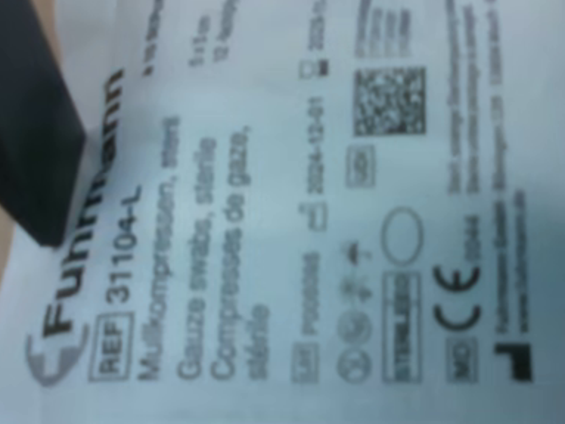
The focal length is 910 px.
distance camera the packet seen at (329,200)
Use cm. The depth is 10.4 cm.
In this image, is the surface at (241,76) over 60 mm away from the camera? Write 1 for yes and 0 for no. 1
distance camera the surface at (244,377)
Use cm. Maybe 10.2 cm.
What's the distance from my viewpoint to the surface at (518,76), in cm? Estimated at 10.5 cm.
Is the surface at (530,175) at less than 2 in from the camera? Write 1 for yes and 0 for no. 0
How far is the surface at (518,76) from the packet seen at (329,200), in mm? Around 26 mm.
